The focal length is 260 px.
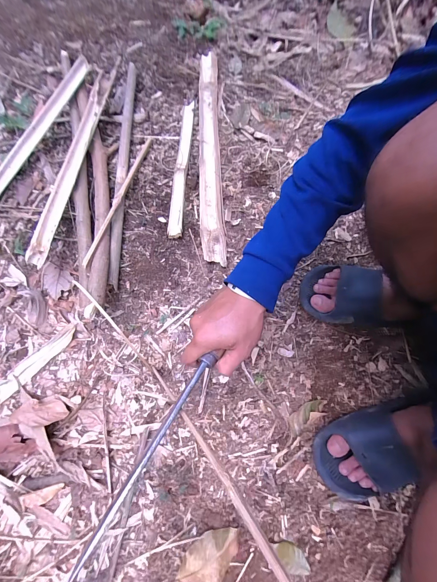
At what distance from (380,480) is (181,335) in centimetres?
39.0

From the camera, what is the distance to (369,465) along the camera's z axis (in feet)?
1.351

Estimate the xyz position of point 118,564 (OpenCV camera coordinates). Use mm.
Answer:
(-153, 418, 401)

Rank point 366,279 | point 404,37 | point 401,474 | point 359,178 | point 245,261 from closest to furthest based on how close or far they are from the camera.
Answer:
point 359,178
point 245,261
point 401,474
point 366,279
point 404,37

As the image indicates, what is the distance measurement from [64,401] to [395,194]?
0.554 meters

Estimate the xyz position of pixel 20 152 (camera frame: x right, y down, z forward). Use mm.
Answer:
(-429, -300, 569)

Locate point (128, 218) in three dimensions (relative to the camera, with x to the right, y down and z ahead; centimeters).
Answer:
(-19.0, -15.3, 55.5)

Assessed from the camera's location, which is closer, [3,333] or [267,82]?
[3,333]

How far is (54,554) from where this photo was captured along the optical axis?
404 mm

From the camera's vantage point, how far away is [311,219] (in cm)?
29.9

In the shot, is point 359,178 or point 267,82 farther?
point 267,82

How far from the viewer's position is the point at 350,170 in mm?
270

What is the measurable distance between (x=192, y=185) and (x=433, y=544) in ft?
2.022

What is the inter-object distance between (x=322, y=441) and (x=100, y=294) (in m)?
0.443

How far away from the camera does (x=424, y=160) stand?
0.169 meters

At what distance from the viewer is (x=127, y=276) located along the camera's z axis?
520 millimetres

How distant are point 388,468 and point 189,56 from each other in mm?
1024

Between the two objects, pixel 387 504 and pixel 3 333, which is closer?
pixel 387 504

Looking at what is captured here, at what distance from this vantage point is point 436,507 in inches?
9.54

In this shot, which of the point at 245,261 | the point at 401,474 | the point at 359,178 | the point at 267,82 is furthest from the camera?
the point at 267,82

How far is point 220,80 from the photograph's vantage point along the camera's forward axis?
2.225 feet

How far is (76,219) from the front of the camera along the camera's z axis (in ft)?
1.680

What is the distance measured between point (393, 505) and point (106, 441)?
491 mm
